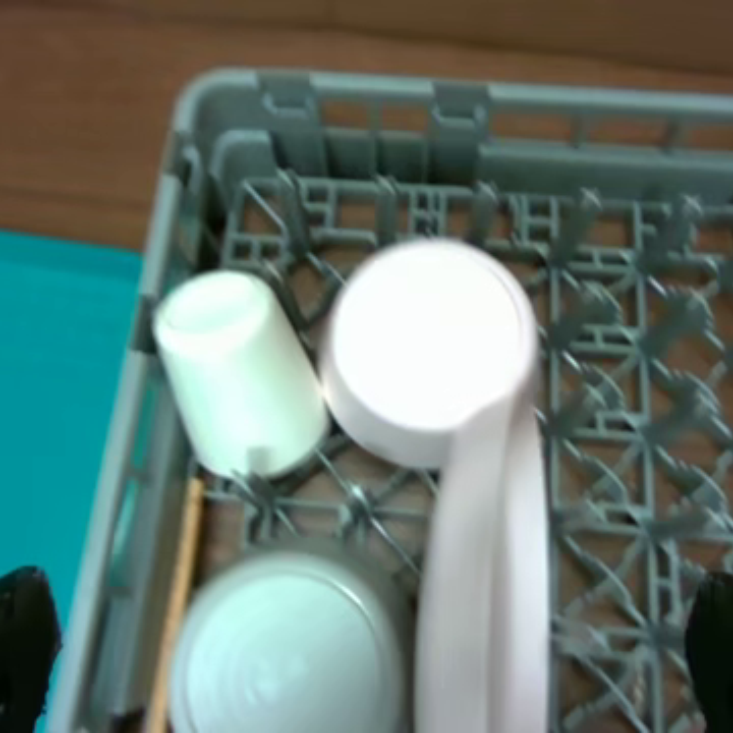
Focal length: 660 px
The cup located at 245,387 sits 21.7 cm from the gripper's fingertips.
